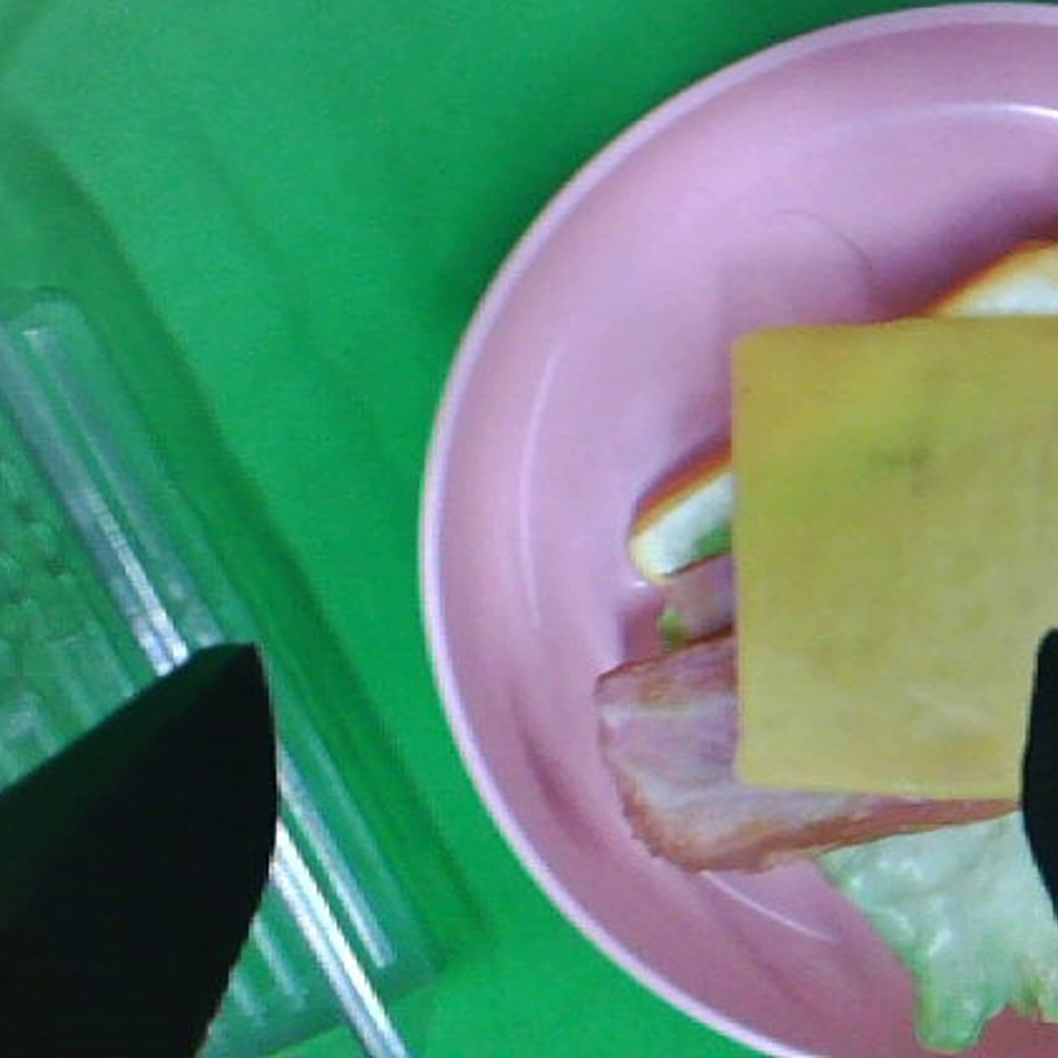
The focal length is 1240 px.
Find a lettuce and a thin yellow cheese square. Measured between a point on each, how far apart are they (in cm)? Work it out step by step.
Lettuce: pixel (956, 895), depth ≈ 22.7 cm
Thin yellow cheese square: pixel (961, 486), depth ≈ 22.3 cm
Gap across the image ≈ 7.5 cm
Depth gap = 22.7 - 22.3 = 0.4 cm
Total distance = sqrt(gap across the image^2 + depth gap^2) = sqrt(7.5^2 + 0.4^2) = 7.5 cm
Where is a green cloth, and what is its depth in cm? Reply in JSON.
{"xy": [252, 101], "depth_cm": 26.2}
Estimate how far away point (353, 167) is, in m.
0.262
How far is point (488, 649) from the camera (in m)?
0.250
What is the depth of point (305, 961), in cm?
28.2
